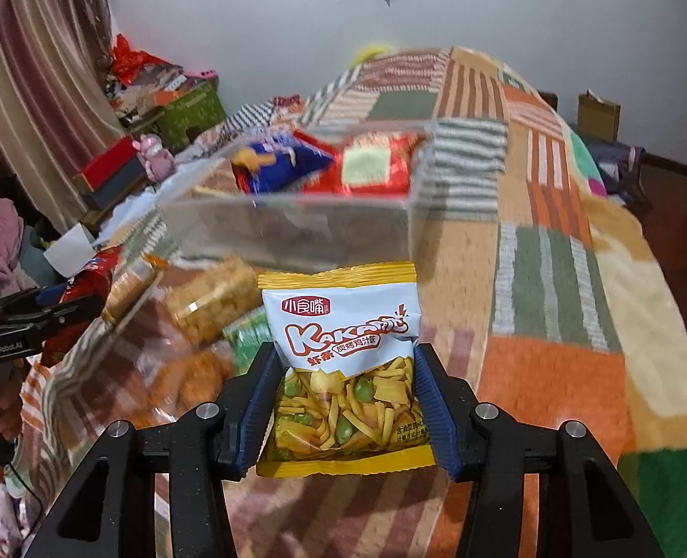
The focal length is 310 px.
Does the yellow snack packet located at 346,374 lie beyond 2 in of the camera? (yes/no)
Yes.
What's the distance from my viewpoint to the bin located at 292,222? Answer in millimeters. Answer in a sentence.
The bin located at 292,222 is at a depth of 230 mm.
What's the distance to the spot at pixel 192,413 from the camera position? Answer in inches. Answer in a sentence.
The distance between the lens and the spot at pixel 192,413 is 2.8 in.
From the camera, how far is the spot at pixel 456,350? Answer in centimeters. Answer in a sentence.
The z-distance from the camera to the spot at pixel 456,350 is 17.8 cm.
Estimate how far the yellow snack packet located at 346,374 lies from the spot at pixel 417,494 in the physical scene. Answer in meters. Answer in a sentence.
As the crow flies, the spot at pixel 417,494 to the yellow snack packet located at 346,374 is 0.085 m.
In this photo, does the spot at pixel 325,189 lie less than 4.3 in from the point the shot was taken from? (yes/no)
No.
